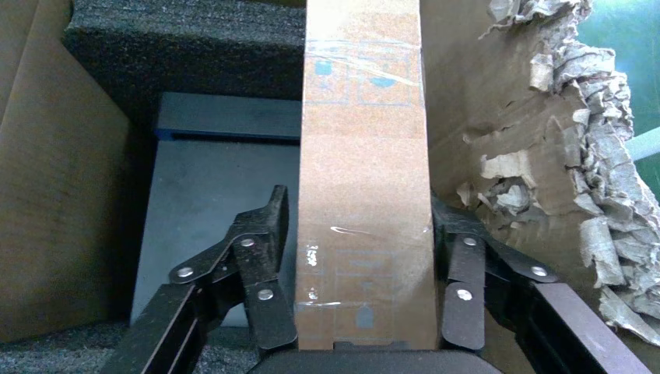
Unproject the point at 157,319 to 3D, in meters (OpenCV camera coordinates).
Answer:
(-0.042, 0.031, 0.081)

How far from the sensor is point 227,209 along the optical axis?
32.6 cm

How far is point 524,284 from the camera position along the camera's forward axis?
97 millimetres

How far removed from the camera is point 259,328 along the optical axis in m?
0.078

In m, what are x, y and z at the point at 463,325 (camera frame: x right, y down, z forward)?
(0.030, 0.031, 0.078)

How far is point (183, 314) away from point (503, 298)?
0.307 ft

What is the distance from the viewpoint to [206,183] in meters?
0.328

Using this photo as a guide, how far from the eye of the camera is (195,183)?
327 millimetres

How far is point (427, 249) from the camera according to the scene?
124 millimetres

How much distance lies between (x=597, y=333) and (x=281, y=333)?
7.3 centimetres

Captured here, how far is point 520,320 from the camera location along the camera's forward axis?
0.101m

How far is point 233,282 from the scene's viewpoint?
105 millimetres

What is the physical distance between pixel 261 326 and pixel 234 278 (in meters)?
0.030
